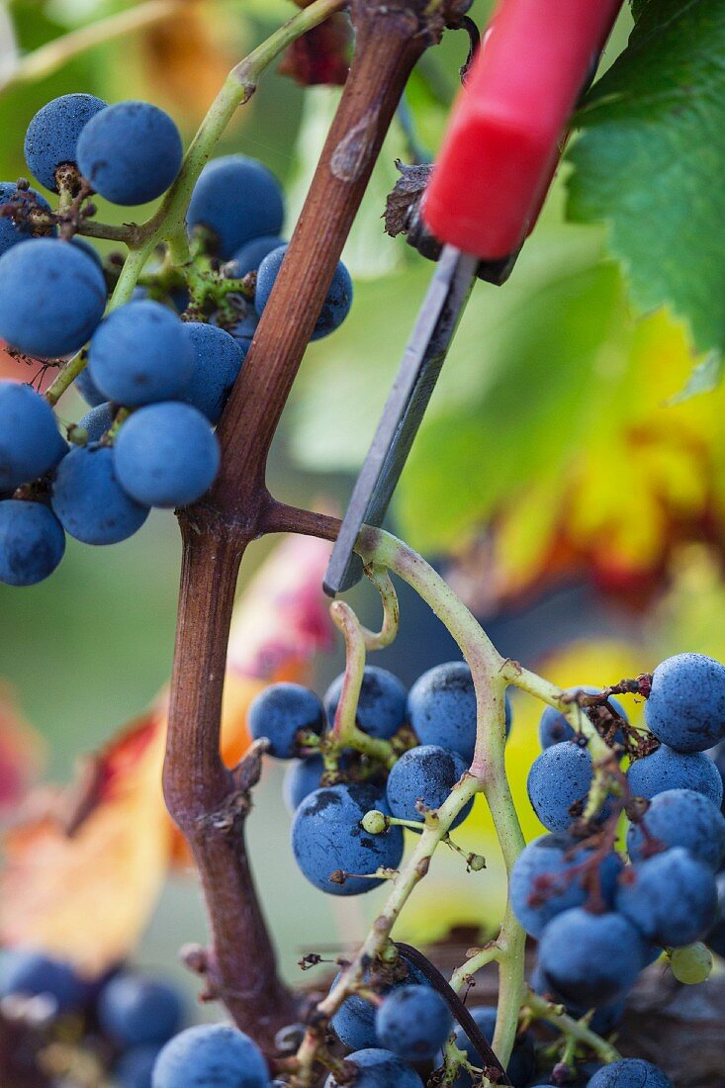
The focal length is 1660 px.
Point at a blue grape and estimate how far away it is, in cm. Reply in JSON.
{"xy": [555, 880], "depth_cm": 18.6}
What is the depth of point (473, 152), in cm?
17.8
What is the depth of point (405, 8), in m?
0.199
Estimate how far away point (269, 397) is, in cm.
20.6
